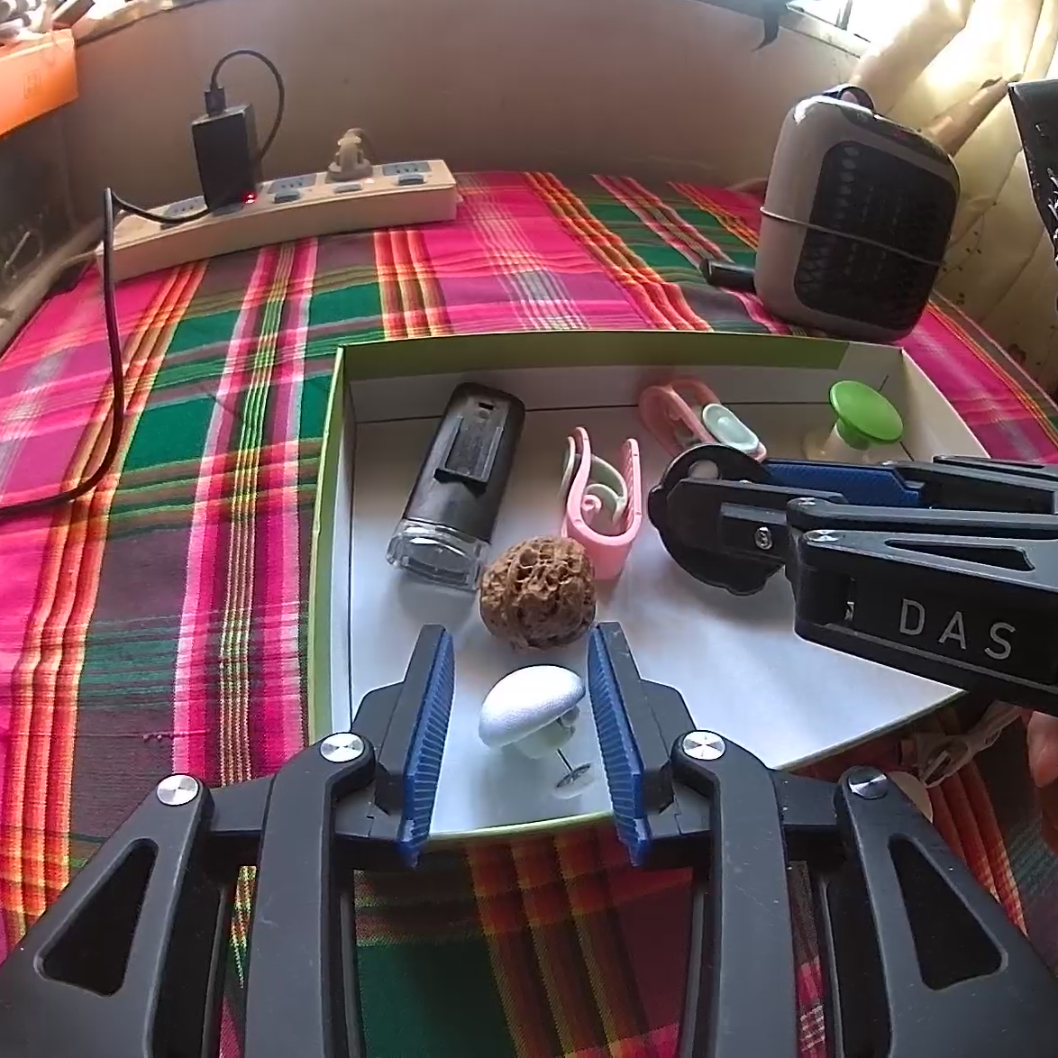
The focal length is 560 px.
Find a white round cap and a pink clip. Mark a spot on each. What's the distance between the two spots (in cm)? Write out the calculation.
White round cap: pixel (525, 702), depth ~ 10.9 cm
Pink clip: pixel (600, 494), depth ~ 16.4 cm
Gap in the image plane ~ 4.9 cm
Depth gap = 16.4 - 10.9 = 5.5 cm
Distance = sqrt(gap in the image plane**2 + depth gap**2) = sqrt(4.9**2 + 5.5**2) = 7.4 cm
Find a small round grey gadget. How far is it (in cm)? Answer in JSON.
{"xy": [861, 197], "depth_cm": 21.0}
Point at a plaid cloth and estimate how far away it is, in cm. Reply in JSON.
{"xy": [95, 649], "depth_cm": 12.9}
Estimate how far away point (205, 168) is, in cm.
27.1
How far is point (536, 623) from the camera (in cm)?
12.5
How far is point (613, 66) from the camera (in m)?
0.40
